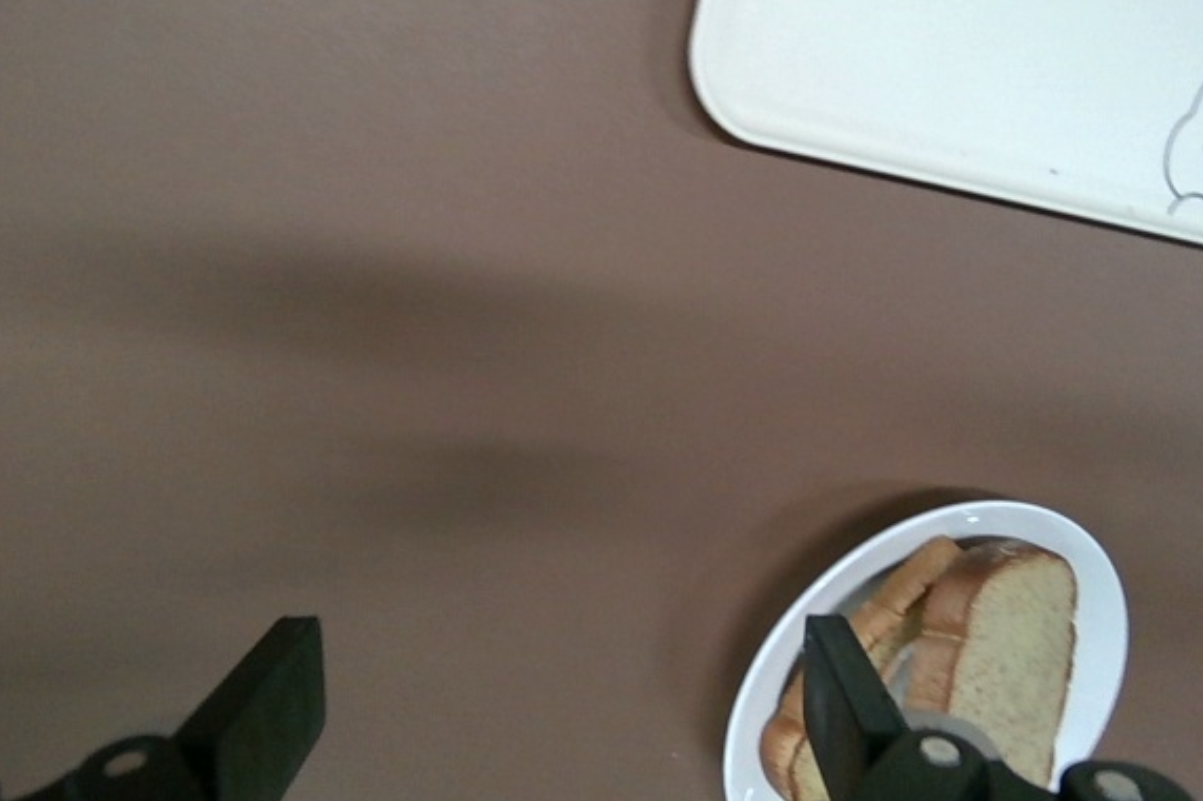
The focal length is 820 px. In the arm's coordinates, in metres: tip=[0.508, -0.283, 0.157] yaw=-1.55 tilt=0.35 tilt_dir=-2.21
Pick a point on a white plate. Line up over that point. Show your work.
White plate: pixel (1103, 614)
Spot straight below the gripper: (473, 372)
Error right in the picture ≈ 0.290 m
Error up in the picture ≈ -0.147 m
Picture right, in the arm's axes = (cos(yaw), sin(yaw)) = (cos(-1.55), sin(-1.55)) = (0.021, -1.000)
Picture up, in the arm's axes = (-sin(yaw), cos(yaw)) = (1.000, 0.021)
Move = error right × picture right + error up × picture up = 0.290 × (0.021, -1.000) + (-0.147) × (1.000, 0.021) = (-0.141, -0.293) m
Target = tip + move = (0.508, -0.283) + (-0.141, -0.293) = (0.367, -0.576) m
Distance to move = √((-0.141)² + (-0.293)²) = 0.325 m
Lined up before the move (within 0.02 m)? 0.325 ≥ 0.02, so no
